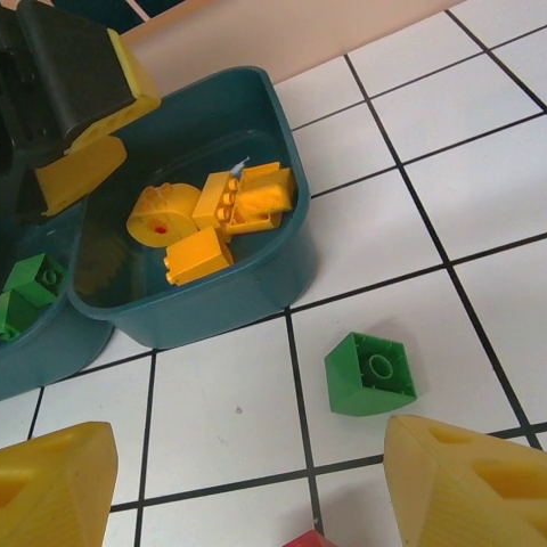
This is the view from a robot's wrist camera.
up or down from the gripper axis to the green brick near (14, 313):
down
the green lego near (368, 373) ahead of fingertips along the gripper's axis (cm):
10.8
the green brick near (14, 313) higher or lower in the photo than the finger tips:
higher
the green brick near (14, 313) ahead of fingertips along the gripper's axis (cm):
25.1
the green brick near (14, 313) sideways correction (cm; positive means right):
-18.8
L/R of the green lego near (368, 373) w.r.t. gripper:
right
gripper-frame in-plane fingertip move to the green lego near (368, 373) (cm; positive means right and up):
6.1, -6.7
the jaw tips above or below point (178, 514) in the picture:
above
